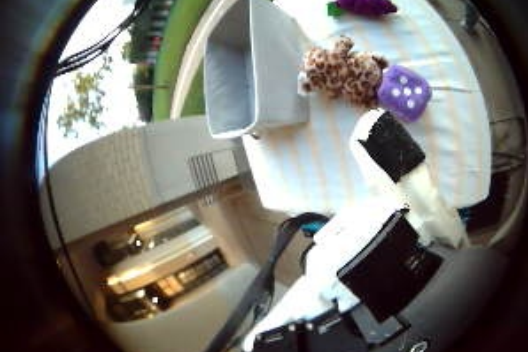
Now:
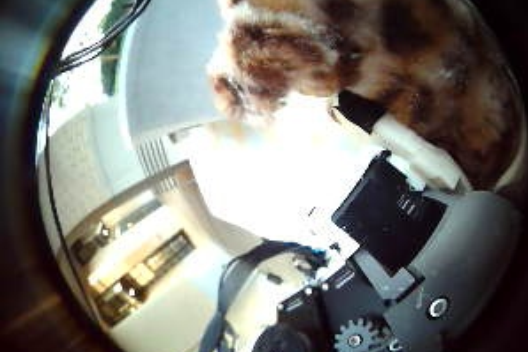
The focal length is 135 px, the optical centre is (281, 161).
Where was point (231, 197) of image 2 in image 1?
[283, 185]
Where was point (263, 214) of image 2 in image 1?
[307, 194]
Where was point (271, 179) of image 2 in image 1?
[313, 163]
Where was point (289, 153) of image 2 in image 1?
[323, 143]
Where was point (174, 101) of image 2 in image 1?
[275, 112]
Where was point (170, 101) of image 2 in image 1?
[274, 112]
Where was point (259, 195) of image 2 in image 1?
[305, 178]
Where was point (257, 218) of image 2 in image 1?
[303, 199]
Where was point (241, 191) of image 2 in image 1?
[292, 178]
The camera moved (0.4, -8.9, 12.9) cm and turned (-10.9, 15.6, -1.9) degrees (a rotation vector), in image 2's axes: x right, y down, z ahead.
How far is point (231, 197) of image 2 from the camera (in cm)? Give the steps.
Same point in image 1: (283, 185)
Lens distortion: small
Corrected for the turn = (283, 185) rotated by (10.9, -15.6, 1.9) degrees = (245, 159)
Parallax in y = 159 - 197 = -38 px
Pixels from centre = 159 - 161 = -2 px
Depth = (focal length · move down - pixels from centre · move ahead) / parallax = (135 · (-8.9) - (-2) · 12.9) / (-38) = (-1201.5 - (-25.8)) / (-38) = -1175.7 / (-38) = 30.9 cm
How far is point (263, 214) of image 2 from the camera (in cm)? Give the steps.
Same point in image 1: (307, 194)
Lens distortion: small
Corrected for the turn = (307, 194) rotated by (10.9, -15.6, 1.9) degrees = (269, 167)
Parallax in y = 167 - 214 = -47 px
Pixels from centre = 167 - 161 = 6 px
Depth = (focal length · move down - pixels from centre · move ahead) / parallax = (135 · (-8.9) - 6 · 12.9) / (-47) = (-1201.5 - 77.4) / (-47) = -1278.9 / (-47) = 27.2 cm
